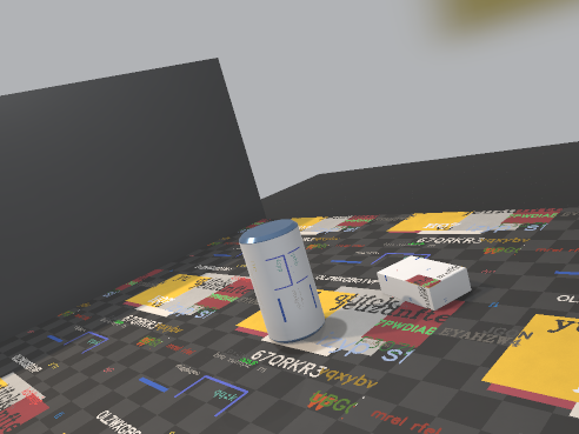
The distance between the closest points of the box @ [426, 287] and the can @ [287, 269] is 7.8 centimeters.
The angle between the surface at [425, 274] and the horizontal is 0°.
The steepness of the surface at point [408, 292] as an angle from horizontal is 90°.
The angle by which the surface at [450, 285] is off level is 89°.
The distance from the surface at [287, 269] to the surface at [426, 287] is 14.4 centimeters.
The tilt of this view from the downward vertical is 78°.
